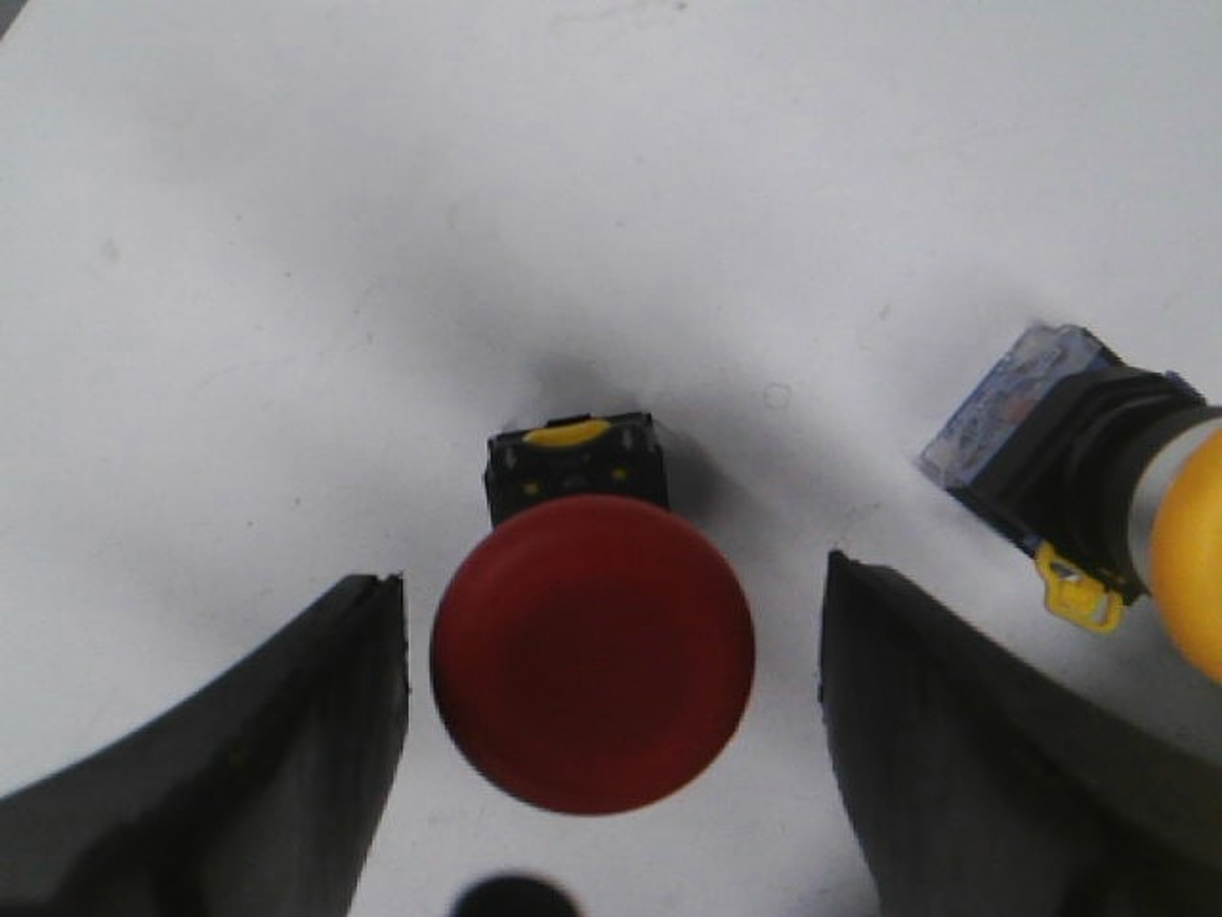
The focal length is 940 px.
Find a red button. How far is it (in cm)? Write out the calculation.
Position in the image: (596, 644)
Opposite edges: (432, 654), (753, 654)
Size in pixels = 753 − 432 = 321 px
Actual size ≈ 3.8 cm
Depth = focal length × actual size ÷ size in pixels = 940 × 3.8 ÷ 321 = 11.1 cm
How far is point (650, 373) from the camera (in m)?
0.182
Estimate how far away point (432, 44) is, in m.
0.171
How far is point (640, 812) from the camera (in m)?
0.196
